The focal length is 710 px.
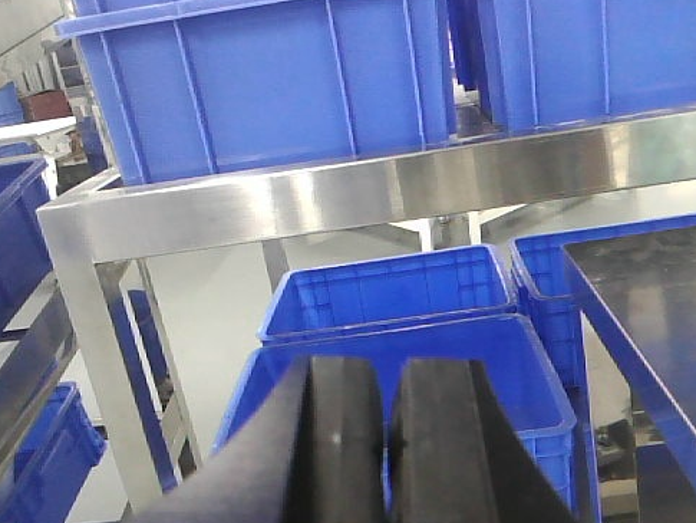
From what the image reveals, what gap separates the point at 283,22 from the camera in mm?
618

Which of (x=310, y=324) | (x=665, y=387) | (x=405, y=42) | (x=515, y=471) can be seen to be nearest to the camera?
(x=515, y=471)

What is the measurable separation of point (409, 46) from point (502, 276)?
0.685m

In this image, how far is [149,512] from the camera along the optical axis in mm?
78

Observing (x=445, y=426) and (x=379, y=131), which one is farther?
(x=379, y=131)

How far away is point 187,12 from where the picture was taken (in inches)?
23.72

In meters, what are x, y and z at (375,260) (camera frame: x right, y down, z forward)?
(0.053, -0.002, 1.366)

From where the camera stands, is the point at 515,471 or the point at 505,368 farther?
the point at 505,368

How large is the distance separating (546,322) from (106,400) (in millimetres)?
689

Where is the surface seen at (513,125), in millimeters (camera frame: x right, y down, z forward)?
(155, -127, 657)

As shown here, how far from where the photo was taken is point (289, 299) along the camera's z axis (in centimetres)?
131.7

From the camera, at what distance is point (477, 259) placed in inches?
54.02

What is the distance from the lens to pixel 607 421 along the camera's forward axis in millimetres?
639

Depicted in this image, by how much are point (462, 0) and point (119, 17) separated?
1.215 ft

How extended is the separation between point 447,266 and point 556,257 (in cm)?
20.6

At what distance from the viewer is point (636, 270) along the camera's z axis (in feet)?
1.806

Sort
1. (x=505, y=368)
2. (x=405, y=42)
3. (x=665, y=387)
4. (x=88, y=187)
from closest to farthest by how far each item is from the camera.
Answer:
(x=665, y=387), (x=405, y=42), (x=88, y=187), (x=505, y=368)

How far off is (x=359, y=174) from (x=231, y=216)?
119 millimetres

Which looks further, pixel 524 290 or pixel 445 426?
pixel 524 290

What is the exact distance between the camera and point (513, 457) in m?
0.090

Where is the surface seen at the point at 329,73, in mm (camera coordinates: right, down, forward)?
(-17, -168, 630)

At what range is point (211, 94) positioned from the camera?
64.3 cm

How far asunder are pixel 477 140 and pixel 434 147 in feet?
0.125
